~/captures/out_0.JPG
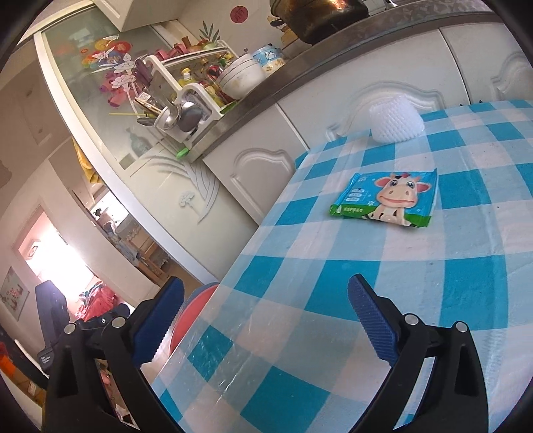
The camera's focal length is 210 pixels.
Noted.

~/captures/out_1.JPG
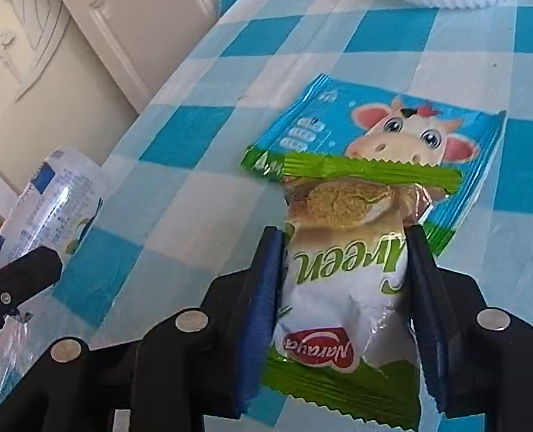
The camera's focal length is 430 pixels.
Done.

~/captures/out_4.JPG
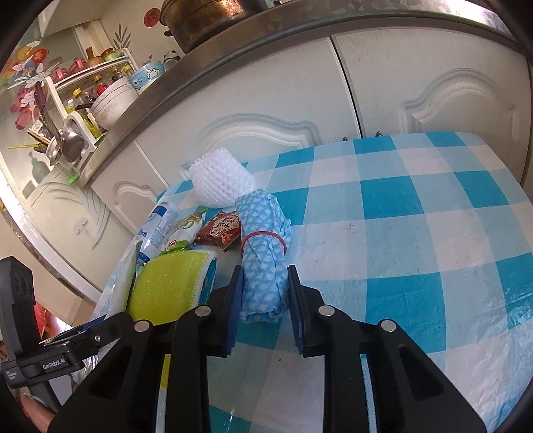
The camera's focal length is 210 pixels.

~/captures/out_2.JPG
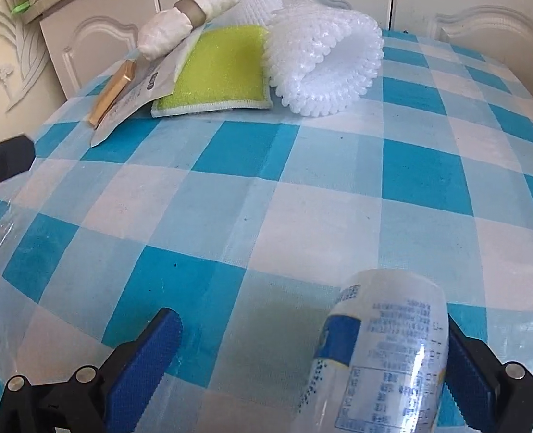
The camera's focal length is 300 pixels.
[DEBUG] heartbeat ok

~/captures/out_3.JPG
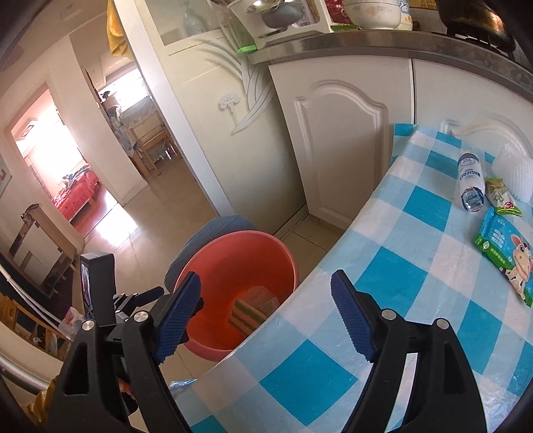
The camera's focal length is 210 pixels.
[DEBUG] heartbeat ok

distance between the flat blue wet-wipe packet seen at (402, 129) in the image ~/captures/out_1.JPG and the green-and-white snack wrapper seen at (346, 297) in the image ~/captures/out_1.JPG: 11.4 cm
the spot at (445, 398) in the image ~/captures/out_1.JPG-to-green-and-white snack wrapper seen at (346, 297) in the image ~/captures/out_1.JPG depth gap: 3.1 cm
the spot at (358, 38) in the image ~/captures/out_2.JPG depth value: 16.3 cm
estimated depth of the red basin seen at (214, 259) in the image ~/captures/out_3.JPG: 38.4 cm
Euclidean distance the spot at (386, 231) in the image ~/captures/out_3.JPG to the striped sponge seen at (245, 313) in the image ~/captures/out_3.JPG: 31.5 cm
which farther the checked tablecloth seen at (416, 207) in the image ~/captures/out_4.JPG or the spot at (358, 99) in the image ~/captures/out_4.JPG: the spot at (358, 99) in the image ~/captures/out_4.JPG
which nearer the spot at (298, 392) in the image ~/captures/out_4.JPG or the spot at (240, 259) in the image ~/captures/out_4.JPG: the spot at (298, 392) in the image ~/captures/out_4.JPG
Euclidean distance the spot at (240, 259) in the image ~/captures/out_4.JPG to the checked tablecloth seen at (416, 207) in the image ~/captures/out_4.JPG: 16.9 cm
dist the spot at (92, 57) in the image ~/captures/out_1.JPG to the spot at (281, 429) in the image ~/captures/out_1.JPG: 82.1 cm
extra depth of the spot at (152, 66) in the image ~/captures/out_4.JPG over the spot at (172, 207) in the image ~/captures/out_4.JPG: 12.1 cm
